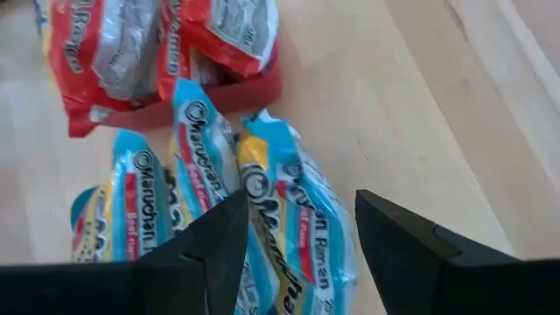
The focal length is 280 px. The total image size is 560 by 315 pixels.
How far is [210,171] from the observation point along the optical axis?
0.423ft

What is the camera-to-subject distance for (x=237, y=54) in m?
0.194

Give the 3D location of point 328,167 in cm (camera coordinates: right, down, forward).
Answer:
(4.5, 0.9, 25.4)

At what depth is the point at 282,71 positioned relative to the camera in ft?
0.909

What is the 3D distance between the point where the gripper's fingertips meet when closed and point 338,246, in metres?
0.033

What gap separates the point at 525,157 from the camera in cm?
22.6

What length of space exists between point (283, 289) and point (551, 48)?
292mm

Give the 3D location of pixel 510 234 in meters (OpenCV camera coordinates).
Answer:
(0.182, 0.061, 0.220)

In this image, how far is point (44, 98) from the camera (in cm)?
32.6

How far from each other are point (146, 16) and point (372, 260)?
0.188m

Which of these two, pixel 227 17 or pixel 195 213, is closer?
pixel 195 213

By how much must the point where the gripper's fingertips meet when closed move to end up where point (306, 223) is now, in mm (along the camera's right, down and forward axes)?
(3, 12, 20)

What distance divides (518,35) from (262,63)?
0.225 metres

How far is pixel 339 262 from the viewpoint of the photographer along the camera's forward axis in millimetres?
127

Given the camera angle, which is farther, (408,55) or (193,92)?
(408,55)

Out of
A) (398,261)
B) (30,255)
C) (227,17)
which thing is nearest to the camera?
(398,261)

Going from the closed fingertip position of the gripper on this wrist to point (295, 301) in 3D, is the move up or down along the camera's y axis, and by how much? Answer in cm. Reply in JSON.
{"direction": "down", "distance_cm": 4.8}

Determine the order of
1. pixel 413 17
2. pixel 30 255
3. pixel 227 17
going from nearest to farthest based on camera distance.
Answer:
pixel 227 17, pixel 413 17, pixel 30 255

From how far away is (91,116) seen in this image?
0.726 feet

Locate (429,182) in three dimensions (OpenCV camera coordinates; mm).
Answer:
(127, 21, 237)

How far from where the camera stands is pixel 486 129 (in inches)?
9.25

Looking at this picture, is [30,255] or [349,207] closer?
[349,207]

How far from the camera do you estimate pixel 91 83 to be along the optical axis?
0.543ft

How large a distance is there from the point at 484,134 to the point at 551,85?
0.066m

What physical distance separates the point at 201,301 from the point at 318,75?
0.796 feet

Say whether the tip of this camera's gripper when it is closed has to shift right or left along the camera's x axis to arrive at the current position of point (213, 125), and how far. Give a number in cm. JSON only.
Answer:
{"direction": "left", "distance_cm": 4.1}

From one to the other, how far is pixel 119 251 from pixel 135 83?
4.35 inches
